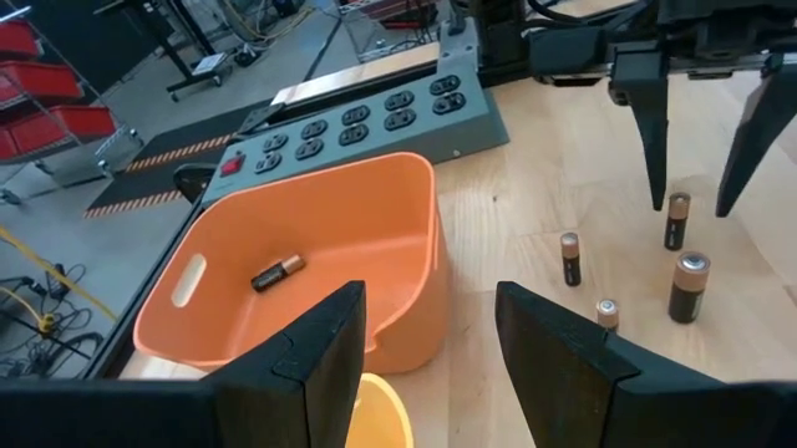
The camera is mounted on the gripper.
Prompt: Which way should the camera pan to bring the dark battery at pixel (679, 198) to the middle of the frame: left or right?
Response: right

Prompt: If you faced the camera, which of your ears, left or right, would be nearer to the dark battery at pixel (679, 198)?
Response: left

